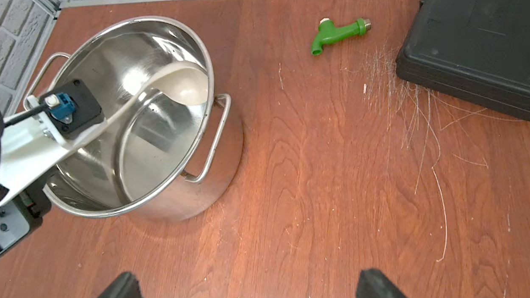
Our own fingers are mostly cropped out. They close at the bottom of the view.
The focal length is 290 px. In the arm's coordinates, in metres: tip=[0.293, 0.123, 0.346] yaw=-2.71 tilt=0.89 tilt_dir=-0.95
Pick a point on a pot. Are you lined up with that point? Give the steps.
Pot: at (164, 155)
Spot straight below the gripper: (308, 266)
Gap right in the picture ≈ -0.244 m
Gap up in the picture ≈ 0.164 m
Picture right, in the arm's axes = (cos(yaw), sin(yaw)) = (cos(-2.71), sin(-2.71)) = (-0.908, -0.418)
Picture up, in the arm's axes = (-sin(yaw), cos(yaw)) = (0.418, -0.908)
Move = gap right × picture right + gap up × picture up = -0.244 × (-0.908, -0.418) + 0.164 × (0.418, -0.908) = (0.290, -0.047) m
Goal = tip + move = (0.293, 0.123) + (0.290, -0.047) = (0.583, 0.076) m
Distance to move = √(0.290² + (-0.047)²) = 0.294 m
Lined up (within 0.02 m)? 0.294 ≥ 0.02, so no
